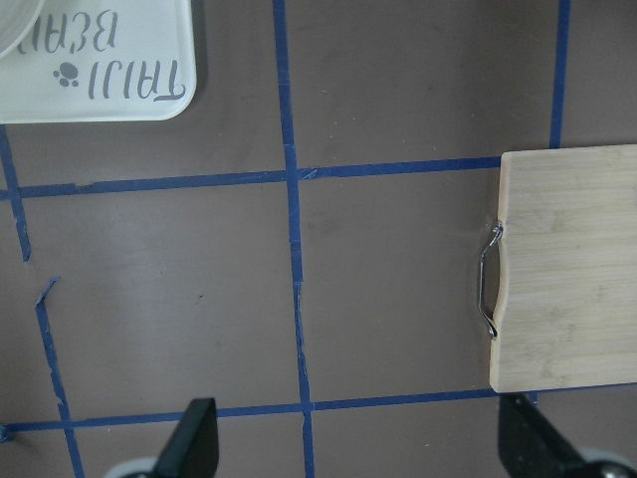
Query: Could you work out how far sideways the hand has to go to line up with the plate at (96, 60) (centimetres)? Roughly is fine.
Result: left: 20
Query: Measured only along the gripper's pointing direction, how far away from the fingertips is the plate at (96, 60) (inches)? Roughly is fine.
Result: 10
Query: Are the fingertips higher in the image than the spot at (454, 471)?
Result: yes
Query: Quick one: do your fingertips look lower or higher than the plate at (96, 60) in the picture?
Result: lower
